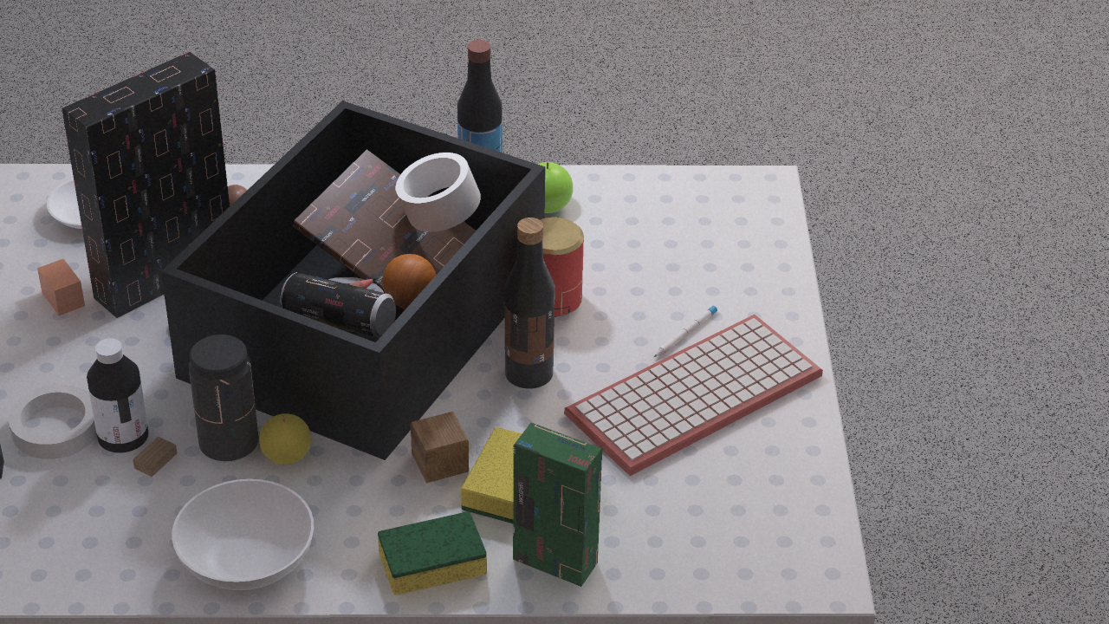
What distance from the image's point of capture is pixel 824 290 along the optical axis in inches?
150.96

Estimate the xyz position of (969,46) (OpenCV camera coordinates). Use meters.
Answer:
(0.886, -0.567, 4.459)

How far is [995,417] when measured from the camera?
358.4cm

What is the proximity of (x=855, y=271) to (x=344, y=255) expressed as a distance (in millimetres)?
1523

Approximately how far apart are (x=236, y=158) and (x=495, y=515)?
189.0 centimetres

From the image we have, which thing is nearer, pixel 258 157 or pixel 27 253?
pixel 27 253

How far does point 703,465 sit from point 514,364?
266mm

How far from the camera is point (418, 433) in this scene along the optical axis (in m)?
2.425

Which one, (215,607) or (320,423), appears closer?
(215,607)

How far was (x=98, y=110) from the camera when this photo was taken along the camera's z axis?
2485 millimetres

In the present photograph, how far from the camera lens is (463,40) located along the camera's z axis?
4448mm

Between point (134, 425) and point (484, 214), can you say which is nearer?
point (134, 425)

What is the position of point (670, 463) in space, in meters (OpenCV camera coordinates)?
(0.137, 0.179, 2.469)

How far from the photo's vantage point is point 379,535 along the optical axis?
2327 mm

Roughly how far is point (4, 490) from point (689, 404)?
811 millimetres

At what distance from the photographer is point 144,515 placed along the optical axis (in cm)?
239.3

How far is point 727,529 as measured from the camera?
2.390 m
